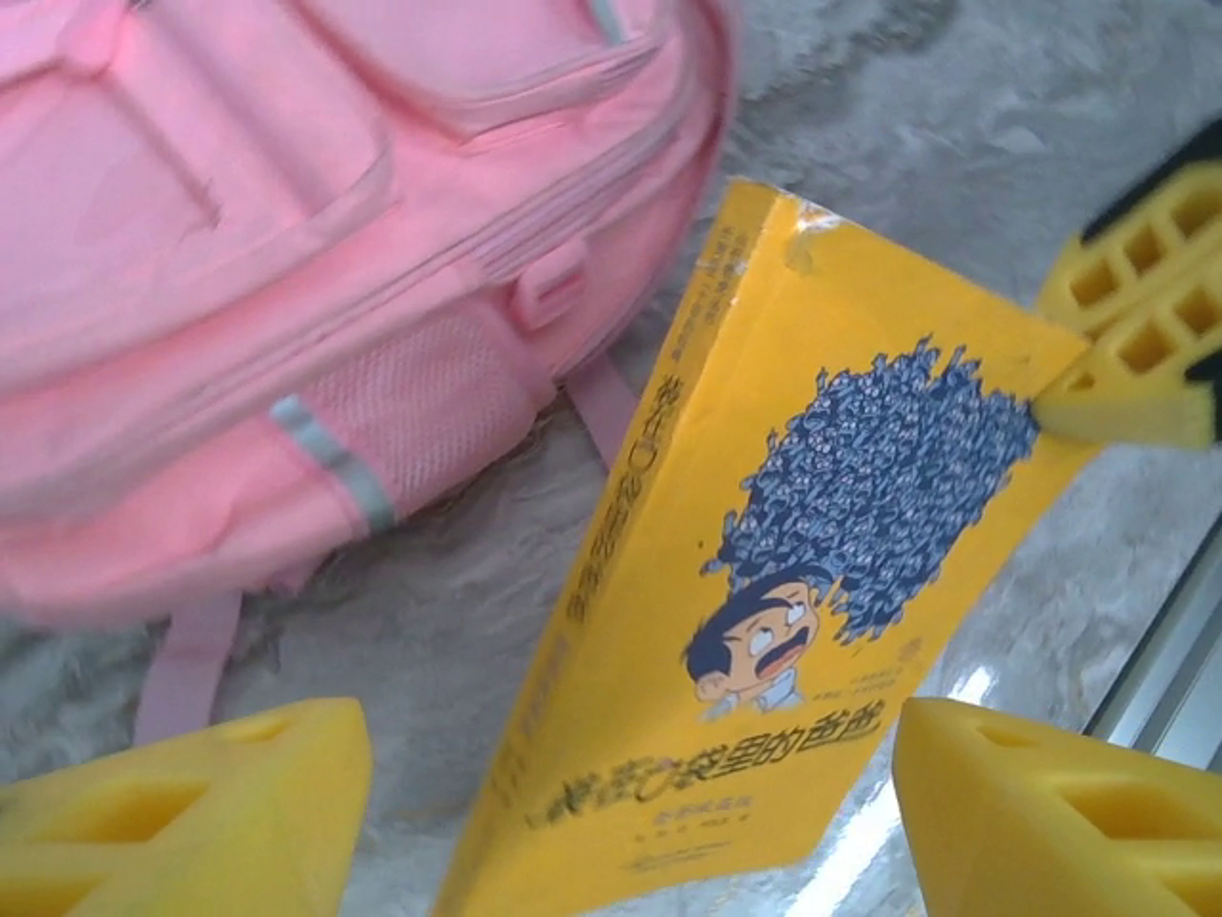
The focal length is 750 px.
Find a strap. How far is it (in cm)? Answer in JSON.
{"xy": [193, 654], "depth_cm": 27.9}
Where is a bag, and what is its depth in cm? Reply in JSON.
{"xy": [319, 239], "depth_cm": 22.4}
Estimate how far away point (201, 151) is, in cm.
22.1
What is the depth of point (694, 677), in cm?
19.1
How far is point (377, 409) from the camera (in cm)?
25.2
